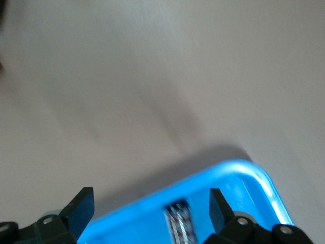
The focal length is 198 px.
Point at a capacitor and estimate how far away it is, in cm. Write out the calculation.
Location: (179, 225)
Opposite edges: (167, 226), (192, 220)
Size in pixels = √((192 - 167)² + (226 - 220)²) = 26 px
Actual size ≈ 2.8 cm
Depth = focal length × actual size / size in pixels = 198 × 2.8 / 26 = 21.3 cm
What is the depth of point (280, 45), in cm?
20.7
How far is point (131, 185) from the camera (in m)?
0.243
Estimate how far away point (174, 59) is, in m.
0.222
